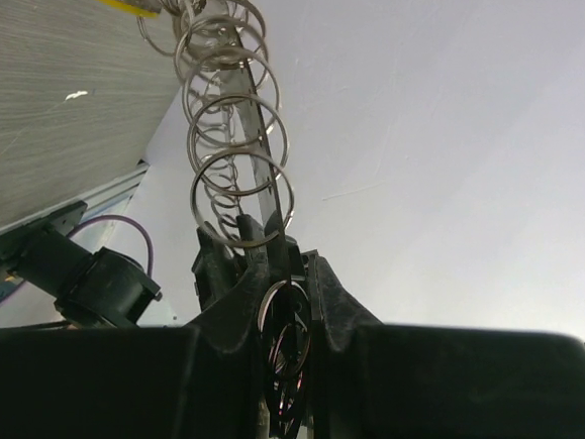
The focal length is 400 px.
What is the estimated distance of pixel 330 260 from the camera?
0.78 meters

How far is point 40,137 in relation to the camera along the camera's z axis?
35.3 centimetres

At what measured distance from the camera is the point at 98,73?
376 mm

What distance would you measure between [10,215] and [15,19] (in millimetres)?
212

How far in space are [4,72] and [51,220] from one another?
0.24 metres

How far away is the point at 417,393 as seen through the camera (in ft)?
0.10

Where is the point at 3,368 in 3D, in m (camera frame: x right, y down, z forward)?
(-0.024, 0.012, 0.032)

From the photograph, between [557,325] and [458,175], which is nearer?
[458,175]

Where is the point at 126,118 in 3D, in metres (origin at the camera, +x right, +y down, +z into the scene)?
(-0.213, -0.130, 0.507)

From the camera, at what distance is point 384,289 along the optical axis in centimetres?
78.9

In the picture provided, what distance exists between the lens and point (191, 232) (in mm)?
778

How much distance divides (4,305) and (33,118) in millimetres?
309

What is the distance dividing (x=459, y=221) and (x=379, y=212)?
150 millimetres

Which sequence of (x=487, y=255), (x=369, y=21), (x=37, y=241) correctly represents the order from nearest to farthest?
(x=37, y=241), (x=369, y=21), (x=487, y=255)

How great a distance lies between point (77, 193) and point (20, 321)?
0.841 feet

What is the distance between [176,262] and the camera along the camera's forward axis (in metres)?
0.80

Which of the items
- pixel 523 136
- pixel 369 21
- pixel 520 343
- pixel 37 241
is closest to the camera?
pixel 520 343

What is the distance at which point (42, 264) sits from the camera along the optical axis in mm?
431

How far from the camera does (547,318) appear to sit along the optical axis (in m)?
0.79

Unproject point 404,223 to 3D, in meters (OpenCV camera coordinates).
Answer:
(0.210, 0.007, 0.743)

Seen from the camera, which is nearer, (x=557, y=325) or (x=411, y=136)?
(x=411, y=136)

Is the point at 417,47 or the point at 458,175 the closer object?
the point at 417,47

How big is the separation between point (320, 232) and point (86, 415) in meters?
0.73
